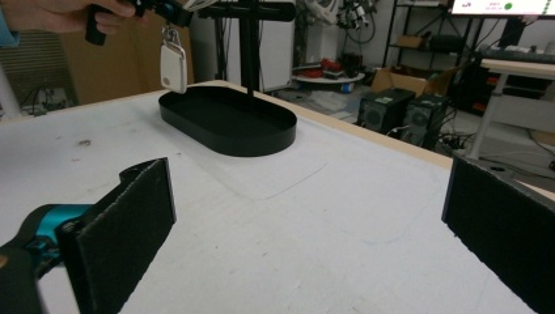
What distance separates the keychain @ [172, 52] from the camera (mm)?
386 mm from the camera.

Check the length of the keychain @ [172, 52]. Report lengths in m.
Around 0.083 m, longest side.

